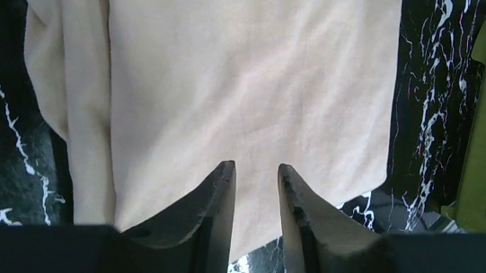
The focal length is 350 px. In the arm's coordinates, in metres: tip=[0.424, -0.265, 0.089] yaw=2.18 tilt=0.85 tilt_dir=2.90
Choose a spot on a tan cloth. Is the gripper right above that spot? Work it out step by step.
Tan cloth: at (241, 42)
Where the gripper would land: (200, 140)
Gap right in the image ≈ 0.030 m
Gap up in the image ≈ 0.048 m
Image right, in the arm's axes = (cos(yaw), sin(yaw)) = (cos(2.18), sin(2.18)) = (-0.572, 0.820)
Image up, in the arm's axes = (-sin(yaw), cos(yaw)) = (-0.820, -0.572)
Move = gap right · image right + gap up · image up = 0.030 · (-0.572, 0.820) + 0.048 · (-0.820, -0.572) = (-0.057, -0.003) m
Goal = tip + move = (0.424, -0.265) + (-0.057, -0.003) = (0.367, -0.268) m
Length of the move = √((-0.057)² + (-0.003)²) = 0.057 m
Lined up (within 0.02 m)? 0.057 ≥ 0.02, so no
